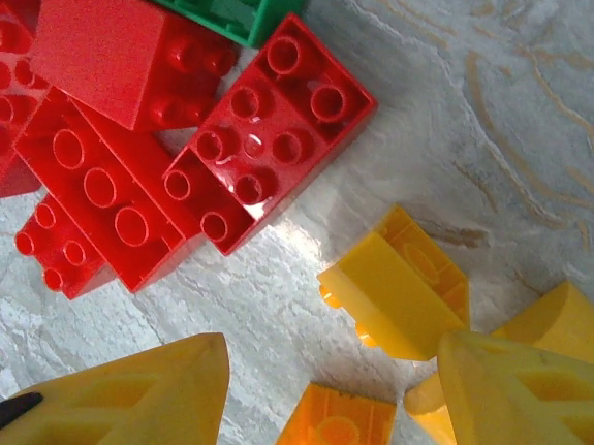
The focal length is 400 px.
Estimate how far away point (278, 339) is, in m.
0.14
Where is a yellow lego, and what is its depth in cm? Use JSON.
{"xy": [398, 291], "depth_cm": 9.4}
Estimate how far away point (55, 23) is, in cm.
10.6
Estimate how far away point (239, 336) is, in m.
0.15
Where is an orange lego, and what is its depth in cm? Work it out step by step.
Pixel: (336, 422)
Edge pixels: (291, 414), (395, 414)
Apparent span = 395 - 291 = 104 px
Real span: about 3.4 cm
Distance = focal length * real span / apparent span = 400 * 3.4 / 104 = 13.1 cm
